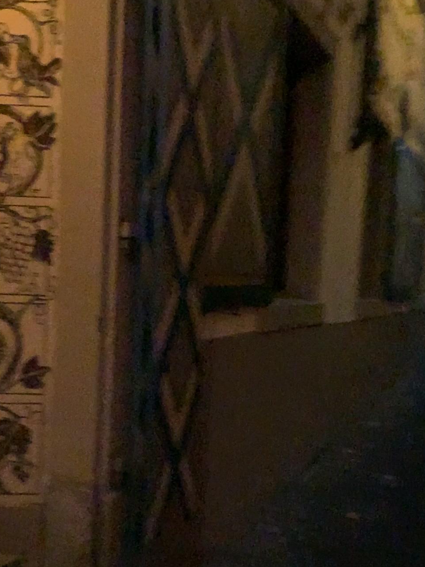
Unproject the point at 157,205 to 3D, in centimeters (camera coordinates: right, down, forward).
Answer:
(-17, -25, 225)

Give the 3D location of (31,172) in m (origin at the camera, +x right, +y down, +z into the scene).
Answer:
(-0.57, -0.35, 2.23)

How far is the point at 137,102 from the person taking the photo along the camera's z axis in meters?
2.21

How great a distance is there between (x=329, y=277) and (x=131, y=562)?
2744mm

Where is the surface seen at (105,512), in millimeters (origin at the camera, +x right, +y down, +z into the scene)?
(-348, 740, 2243)

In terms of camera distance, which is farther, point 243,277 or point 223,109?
point 243,277

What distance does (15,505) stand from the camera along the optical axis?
7.43ft

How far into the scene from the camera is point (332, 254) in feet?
15.2

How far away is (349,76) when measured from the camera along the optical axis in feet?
14.9

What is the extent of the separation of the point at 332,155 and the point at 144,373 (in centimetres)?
266

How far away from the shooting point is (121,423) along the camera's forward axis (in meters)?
2.26

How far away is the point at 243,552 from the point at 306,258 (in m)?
2.03

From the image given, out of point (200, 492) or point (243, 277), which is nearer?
point (200, 492)

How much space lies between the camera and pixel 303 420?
420 cm

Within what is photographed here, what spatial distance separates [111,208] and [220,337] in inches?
36.7

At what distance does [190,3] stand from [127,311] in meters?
1.01

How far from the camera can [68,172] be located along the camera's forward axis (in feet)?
7.22

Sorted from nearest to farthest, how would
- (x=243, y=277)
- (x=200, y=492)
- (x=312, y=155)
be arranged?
1. (x=200, y=492)
2. (x=243, y=277)
3. (x=312, y=155)

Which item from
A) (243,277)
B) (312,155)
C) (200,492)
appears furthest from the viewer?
(312,155)

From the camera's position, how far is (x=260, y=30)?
3.12 meters

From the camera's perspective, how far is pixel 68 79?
2201mm

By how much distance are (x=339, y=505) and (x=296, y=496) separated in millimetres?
246
